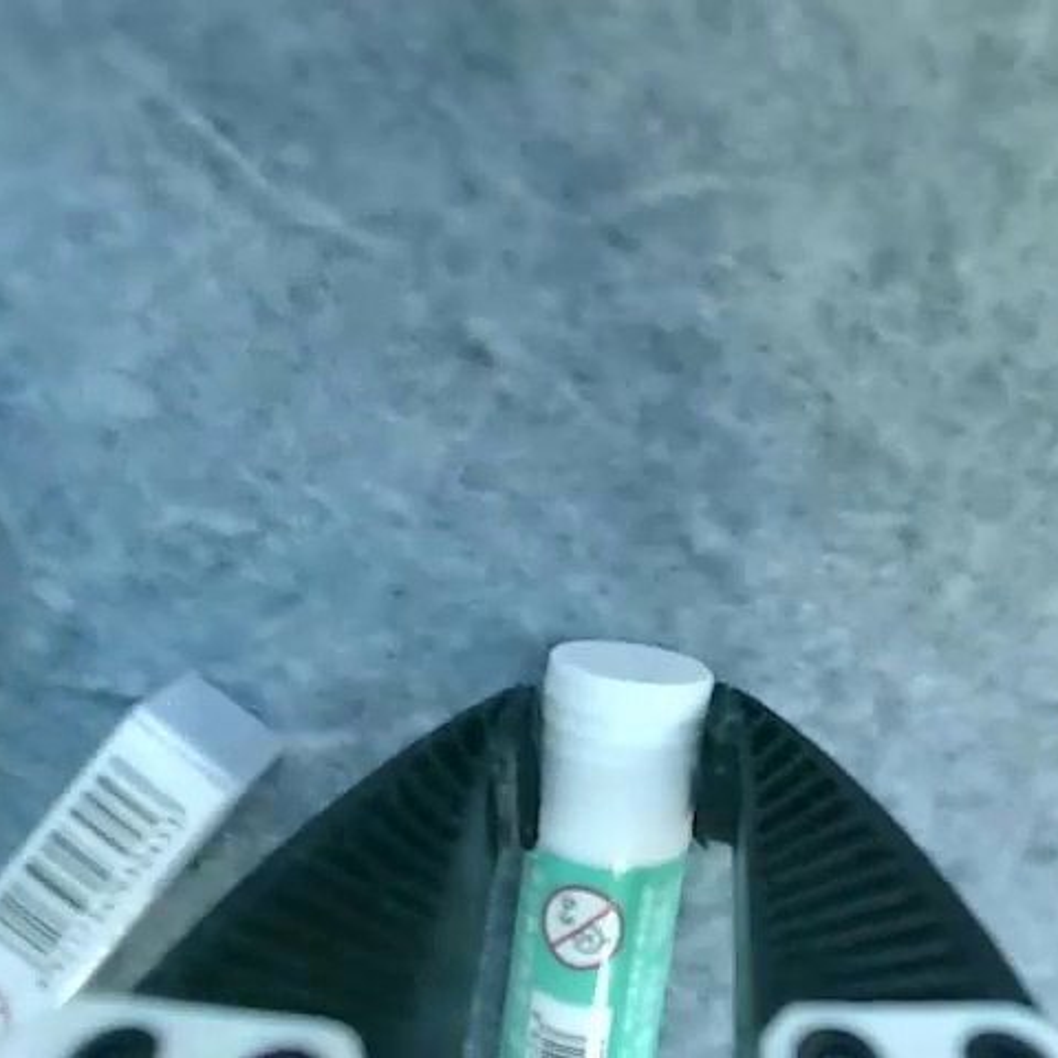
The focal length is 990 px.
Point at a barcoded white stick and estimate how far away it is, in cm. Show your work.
Position in the image: (87, 884)
Endpoints: (31, 835), (134, 922)
Apparent span = √((134 - 31)² + (922 - 835)²) = 135 px
Physical span ≈ 1.5 cm
Depth = focal length × physical span / apparent span = 990 × 1.5 / 135 = 11.0 cm
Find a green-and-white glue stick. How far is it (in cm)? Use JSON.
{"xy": [613, 752], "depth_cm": 11.2}
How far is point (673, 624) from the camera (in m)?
0.127
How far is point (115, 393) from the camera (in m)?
0.122
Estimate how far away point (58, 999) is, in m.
0.118
